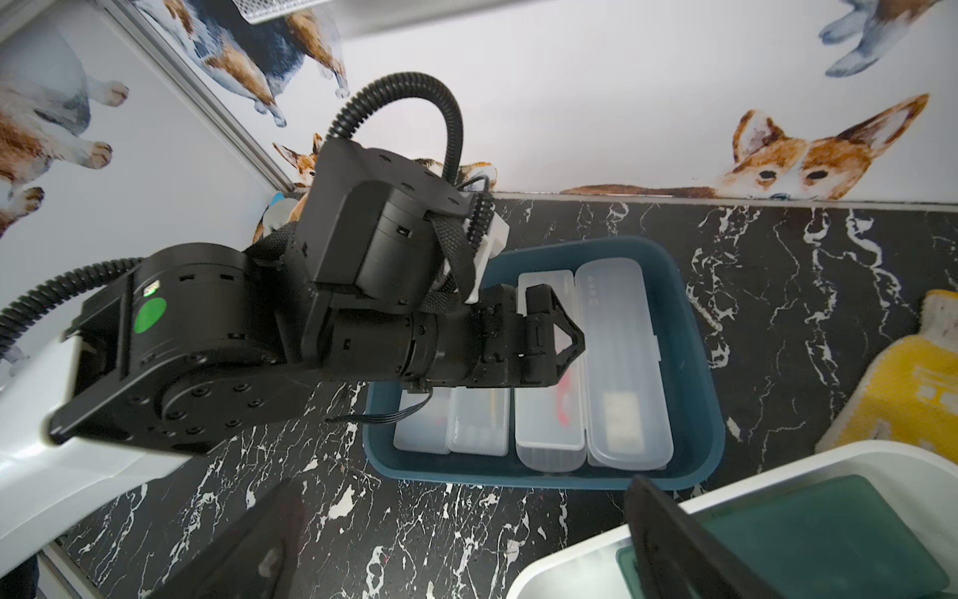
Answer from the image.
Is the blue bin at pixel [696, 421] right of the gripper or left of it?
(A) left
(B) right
(B) right

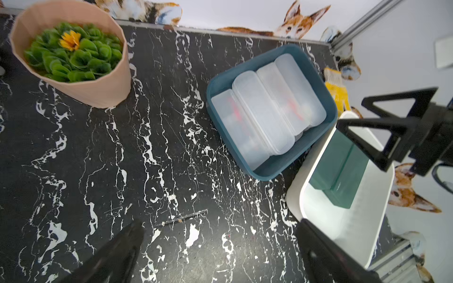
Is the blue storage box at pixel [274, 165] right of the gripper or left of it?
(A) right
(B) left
(A) right

